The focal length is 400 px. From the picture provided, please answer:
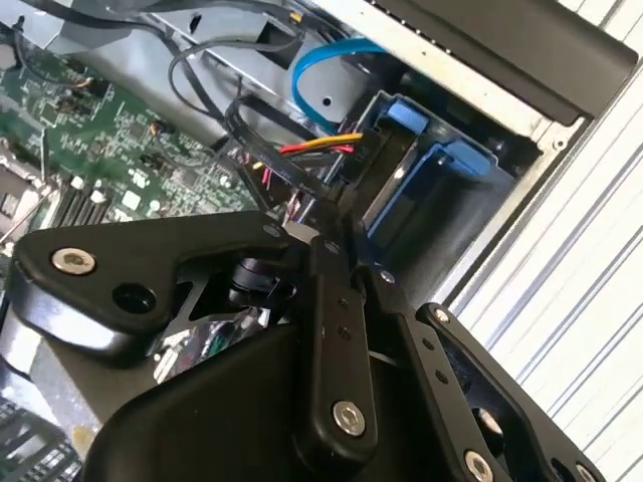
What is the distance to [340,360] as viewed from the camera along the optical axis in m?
0.075

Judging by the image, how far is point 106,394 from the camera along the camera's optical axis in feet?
0.207

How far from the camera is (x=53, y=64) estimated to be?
1.075 ft

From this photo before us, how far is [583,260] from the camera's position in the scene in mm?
328

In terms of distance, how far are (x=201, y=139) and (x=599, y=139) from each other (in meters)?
0.321

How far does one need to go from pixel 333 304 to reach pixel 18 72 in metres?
0.388

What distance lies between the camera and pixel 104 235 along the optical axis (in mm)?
78

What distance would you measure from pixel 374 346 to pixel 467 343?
0.026 metres

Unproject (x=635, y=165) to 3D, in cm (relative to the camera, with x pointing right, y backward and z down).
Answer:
(24.9, -31.1, -6.0)

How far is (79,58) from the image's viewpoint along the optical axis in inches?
13.22

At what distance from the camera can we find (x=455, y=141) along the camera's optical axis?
0.570ft

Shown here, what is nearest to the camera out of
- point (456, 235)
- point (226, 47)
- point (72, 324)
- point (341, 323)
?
point (72, 324)

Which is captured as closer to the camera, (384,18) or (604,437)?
(384,18)

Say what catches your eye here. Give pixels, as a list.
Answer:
- blue data cable (318, 53)

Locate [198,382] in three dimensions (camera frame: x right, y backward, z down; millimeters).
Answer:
(-20, -65, 23)

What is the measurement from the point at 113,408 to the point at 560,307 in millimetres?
365

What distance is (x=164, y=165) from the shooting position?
33.0 centimetres

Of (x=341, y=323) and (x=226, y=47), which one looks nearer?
(x=341, y=323)
